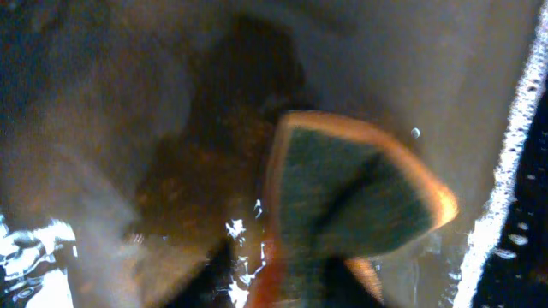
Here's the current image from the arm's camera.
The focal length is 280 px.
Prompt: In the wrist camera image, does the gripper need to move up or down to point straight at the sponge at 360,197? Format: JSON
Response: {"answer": "up"}

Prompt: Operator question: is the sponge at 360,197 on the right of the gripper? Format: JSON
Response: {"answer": true}

